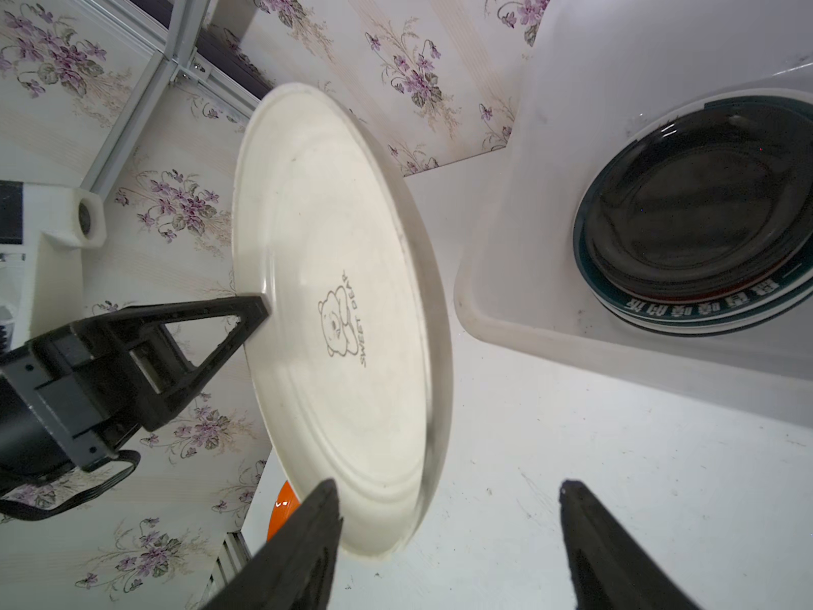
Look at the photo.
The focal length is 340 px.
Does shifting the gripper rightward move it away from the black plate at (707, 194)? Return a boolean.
False
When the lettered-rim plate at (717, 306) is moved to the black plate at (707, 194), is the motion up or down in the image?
Up.
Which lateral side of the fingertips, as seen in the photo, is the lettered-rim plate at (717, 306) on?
Right.
